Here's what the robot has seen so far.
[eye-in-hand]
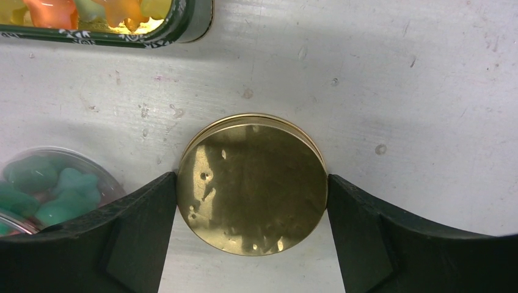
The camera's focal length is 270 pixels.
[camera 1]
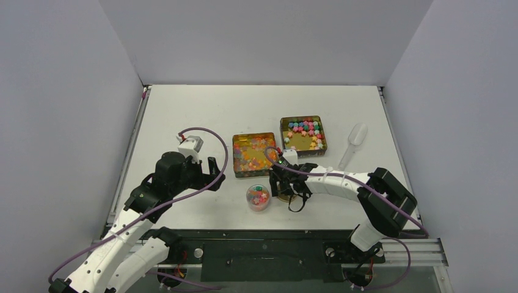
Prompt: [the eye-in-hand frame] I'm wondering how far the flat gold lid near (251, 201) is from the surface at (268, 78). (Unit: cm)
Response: 6.4 cm

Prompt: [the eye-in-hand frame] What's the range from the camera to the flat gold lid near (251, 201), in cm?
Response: 14.0 cm

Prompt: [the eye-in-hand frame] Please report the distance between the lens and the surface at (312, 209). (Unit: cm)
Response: 14.3 cm

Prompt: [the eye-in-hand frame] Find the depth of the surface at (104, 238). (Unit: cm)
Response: 7.4 cm

